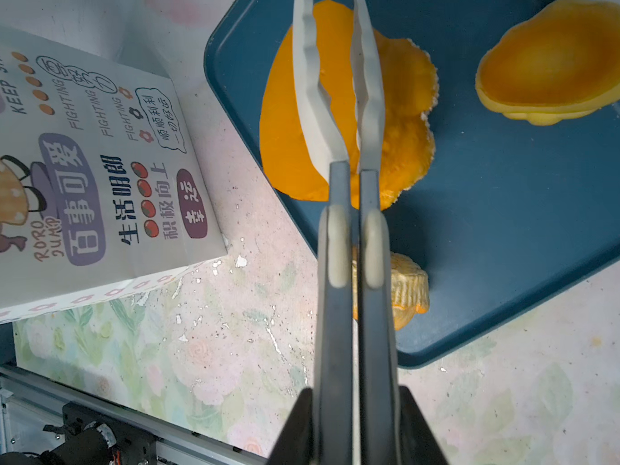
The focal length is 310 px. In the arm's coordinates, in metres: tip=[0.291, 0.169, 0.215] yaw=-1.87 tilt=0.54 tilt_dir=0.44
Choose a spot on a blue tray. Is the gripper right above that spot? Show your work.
Blue tray: pixel (531, 203)
Where the gripper would land: (418, 288)
Gap right in the image ≈ 0.079 m
Gap up in the image ≈ 0.058 m
Image right, in the arm's axes = (cos(yaw), sin(yaw)) = (cos(-1.87), sin(-1.87)) = (-0.295, -0.956)
Image up, in the arm's axes = (-sin(yaw), cos(yaw)) = (0.956, -0.295)
Move = gap right × image right + gap up × image up = 0.079 × (-0.295, -0.956) + 0.058 × (0.956, -0.295) = (0.032, -0.093) m
Goal = tip + move = (0.291, 0.169) + (0.032, -0.093) = (0.323, 0.076) m
Length of the move = √(0.032² + (-0.093)²) = 0.098 m
Lined up (within 0.02 m)? 0.098 ≥ 0.02, so no
